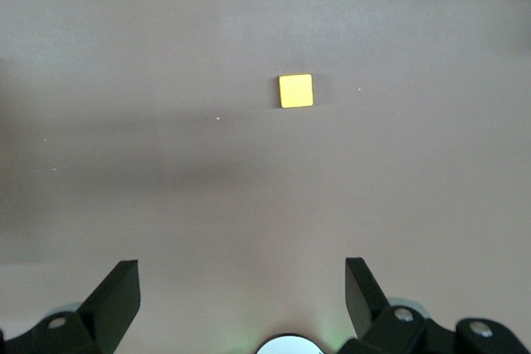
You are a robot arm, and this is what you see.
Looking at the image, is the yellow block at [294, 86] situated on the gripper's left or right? That's right.
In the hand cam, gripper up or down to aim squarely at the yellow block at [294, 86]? Nudge it up.
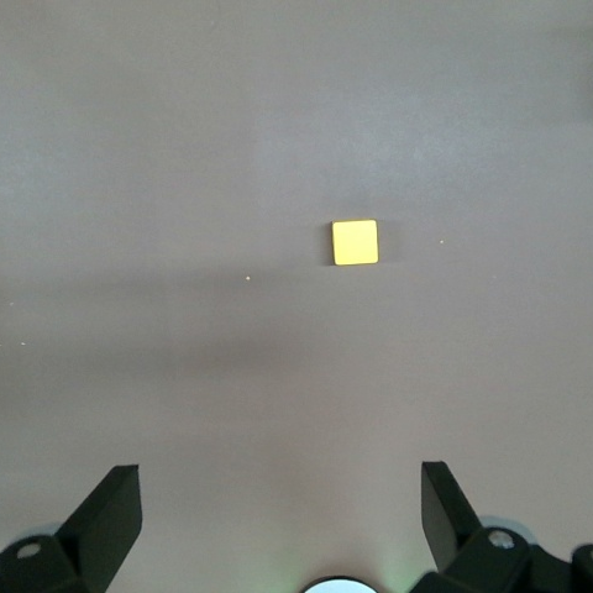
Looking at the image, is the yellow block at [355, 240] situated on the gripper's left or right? That's right.
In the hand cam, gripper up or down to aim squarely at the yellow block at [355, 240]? Nudge it up.
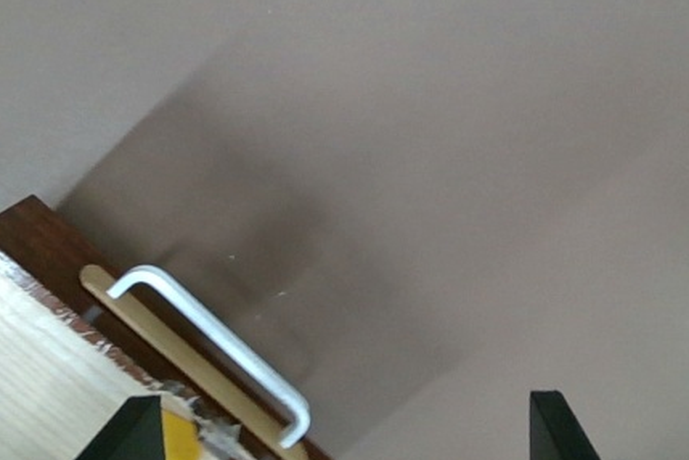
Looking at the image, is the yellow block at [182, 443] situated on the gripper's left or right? That's left.
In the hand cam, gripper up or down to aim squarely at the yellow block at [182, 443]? Nudge it down.
